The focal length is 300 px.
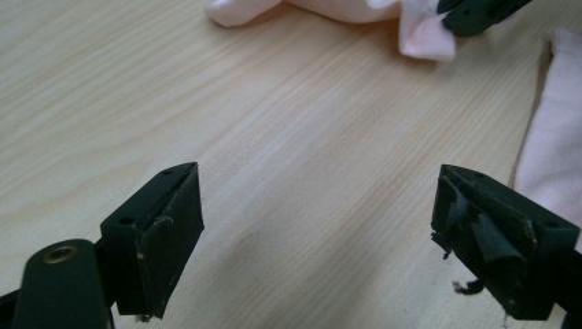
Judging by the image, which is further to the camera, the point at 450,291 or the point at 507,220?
the point at 450,291

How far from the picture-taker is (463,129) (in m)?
0.159

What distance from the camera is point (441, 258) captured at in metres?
0.128

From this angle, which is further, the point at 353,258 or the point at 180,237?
the point at 353,258

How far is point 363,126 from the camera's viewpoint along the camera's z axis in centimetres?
15.7

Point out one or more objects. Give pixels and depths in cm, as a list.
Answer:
- flat sock [553, 150]: 15.4 cm

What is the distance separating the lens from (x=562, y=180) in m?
0.145

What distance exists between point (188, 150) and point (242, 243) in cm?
5.4

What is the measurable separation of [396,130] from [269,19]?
10.8cm

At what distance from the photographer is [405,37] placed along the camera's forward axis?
16.7 centimetres

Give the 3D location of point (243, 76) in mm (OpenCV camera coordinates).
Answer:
(-27, -51, 169)

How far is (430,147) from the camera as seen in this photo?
0.153 metres

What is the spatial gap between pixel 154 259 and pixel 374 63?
16.0 cm

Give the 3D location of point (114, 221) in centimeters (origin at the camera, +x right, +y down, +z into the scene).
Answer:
(-3.7, 1.2, 6.2)

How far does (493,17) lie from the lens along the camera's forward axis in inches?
6.05

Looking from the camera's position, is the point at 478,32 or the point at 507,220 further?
the point at 478,32

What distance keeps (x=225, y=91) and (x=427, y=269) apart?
0.132 metres

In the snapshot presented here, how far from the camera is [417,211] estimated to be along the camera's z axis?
0.137 metres
